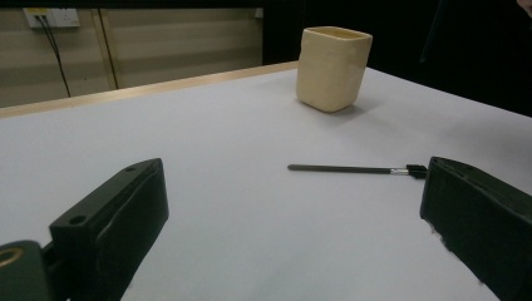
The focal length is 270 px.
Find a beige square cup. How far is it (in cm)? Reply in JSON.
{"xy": [335, 47], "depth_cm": 36.1}
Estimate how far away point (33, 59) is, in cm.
112.2
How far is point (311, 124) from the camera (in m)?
0.38
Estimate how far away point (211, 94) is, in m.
0.45
